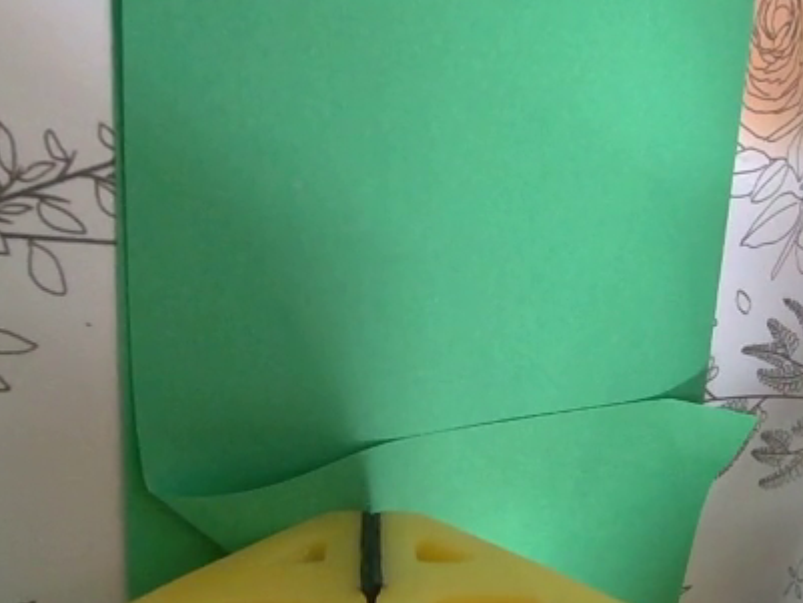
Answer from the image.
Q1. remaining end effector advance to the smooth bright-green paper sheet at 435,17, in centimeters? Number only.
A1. 2.2

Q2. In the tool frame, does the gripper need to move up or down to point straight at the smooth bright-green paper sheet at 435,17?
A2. up

